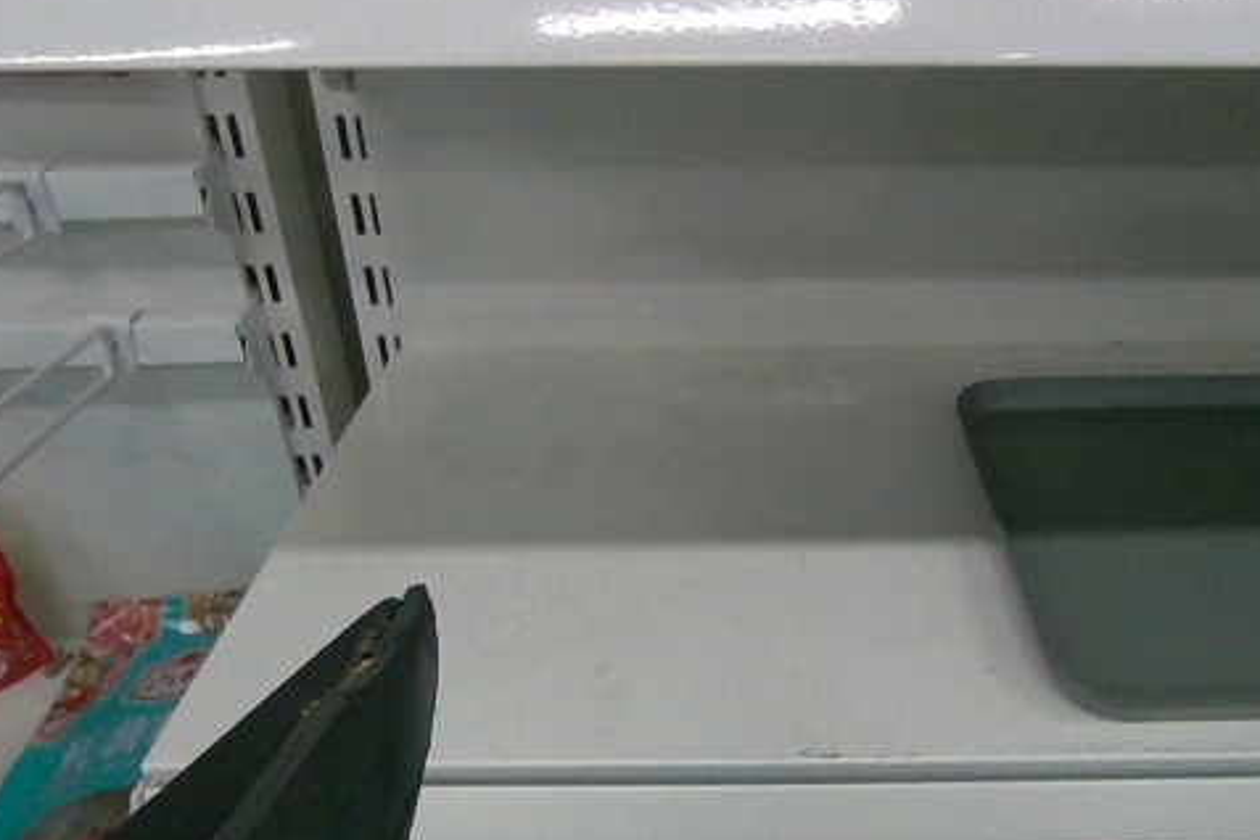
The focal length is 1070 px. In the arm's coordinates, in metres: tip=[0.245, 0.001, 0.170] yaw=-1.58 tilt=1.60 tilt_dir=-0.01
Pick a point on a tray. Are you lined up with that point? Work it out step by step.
Tray: pixel (1121, 561)
Where the gripper would land if lowered straight down: below the image
Error right in the image ~ 0.161 m
Error up in the image ~ 0.323 m
Image right, in the arm's axes = (cos(yaw), sin(yaw)) = (cos(-1.58), sin(-1.58)) = (-0.009, -1.000)
Image up, in the arm's axes = (-sin(yaw), cos(yaw)) = (1.000, -0.009)
Move = error right * image right + error up * image up = 0.161 * (-0.009, -1.000) + 0.323 * (1.000, -0.009) = (0.322, -0.164) m
Target = tip + move = (0.245, 0.001) + (0.322, -0.164) = (0.567, -0.163) m
Length of the move = sqrt(0.322**2 + (-0.164)**2) = 0.361 m
Lined up (within 0.02 m)? 0.361 >= 0.02, so no
